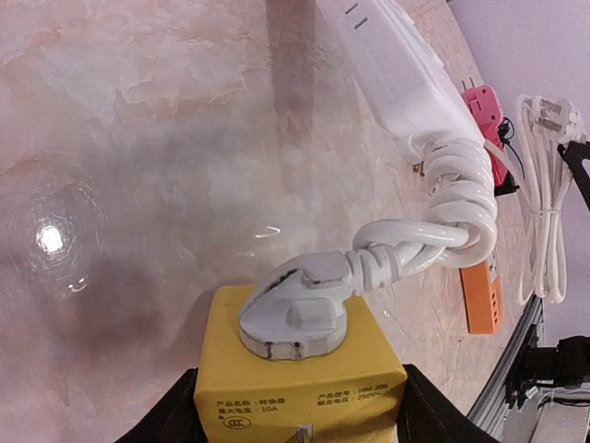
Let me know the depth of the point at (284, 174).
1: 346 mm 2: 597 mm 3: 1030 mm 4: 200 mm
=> 4
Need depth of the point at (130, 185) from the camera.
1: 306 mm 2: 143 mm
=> 2
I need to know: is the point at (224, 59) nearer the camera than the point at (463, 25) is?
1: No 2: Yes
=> 2
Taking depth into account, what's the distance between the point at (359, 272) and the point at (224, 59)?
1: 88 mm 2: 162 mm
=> 2
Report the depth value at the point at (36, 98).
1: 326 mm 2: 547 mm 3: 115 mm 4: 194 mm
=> 3
